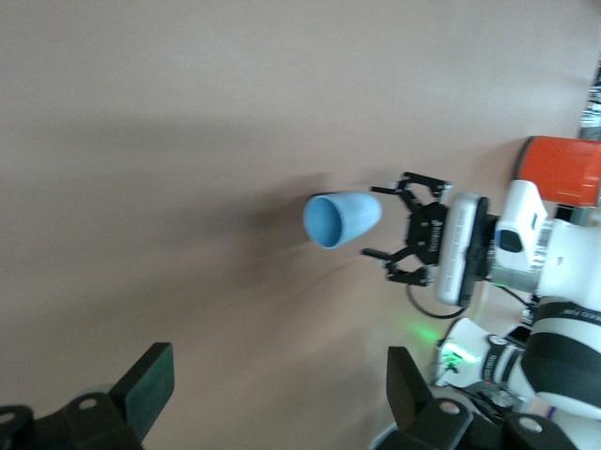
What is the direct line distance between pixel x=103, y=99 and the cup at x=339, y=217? 0.325 m
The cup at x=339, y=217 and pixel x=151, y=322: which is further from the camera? the cup at x=339, y=217
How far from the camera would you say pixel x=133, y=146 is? 0.368 m
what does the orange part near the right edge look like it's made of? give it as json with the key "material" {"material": "plastic"}
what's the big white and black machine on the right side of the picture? a robot arm
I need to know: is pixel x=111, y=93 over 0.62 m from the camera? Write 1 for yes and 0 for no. 0
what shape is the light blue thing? it's a hollow cylinder with a round open end.
